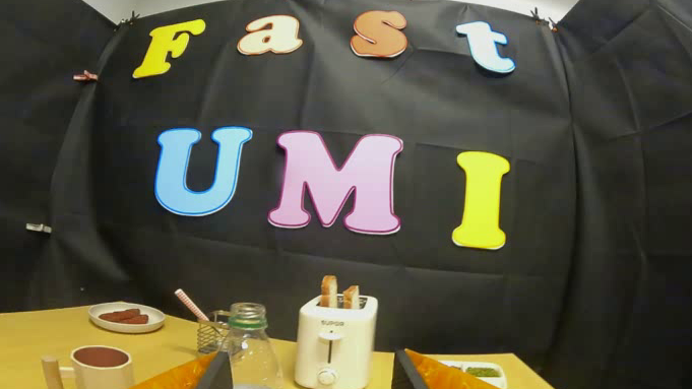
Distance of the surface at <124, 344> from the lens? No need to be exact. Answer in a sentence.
The surface at <124, 344> appears at a camera distance of 514 millimetres.
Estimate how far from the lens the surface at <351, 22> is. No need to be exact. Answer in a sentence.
The surface at <351, 22> is at a depth of 1045 millimetres.
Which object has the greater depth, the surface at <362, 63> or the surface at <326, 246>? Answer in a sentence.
Of the surface at <362, 63> and the surface at <326, 246>, the one farther from the camera is the surface at <362, 63>.
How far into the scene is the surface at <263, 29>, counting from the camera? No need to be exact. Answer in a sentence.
The distance between the lens and the surface at <263, 29> is 1071 millimetres.
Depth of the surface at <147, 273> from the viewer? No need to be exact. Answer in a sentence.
The range from the camera to the surface at <147, 273> is 899 millimetres.
